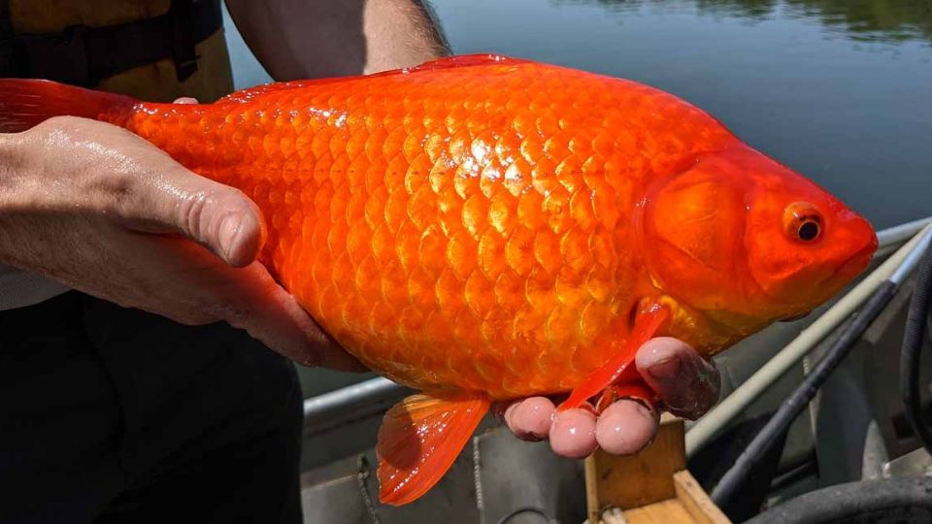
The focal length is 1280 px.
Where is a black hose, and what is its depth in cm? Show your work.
Location: (799, 399)
Opposite edges: (715, 502), (892, 282)
Apparent span = √((892 - 715)² + (502 - 282)²) = 282 px
Real span ≈ 18.0 cm
Distance from the camera = focal length · real span / apparent span = 1280 · 18.0 / 282 = 81.7 cm
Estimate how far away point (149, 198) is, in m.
0.417
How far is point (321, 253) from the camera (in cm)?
44.0
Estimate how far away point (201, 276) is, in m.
0.456
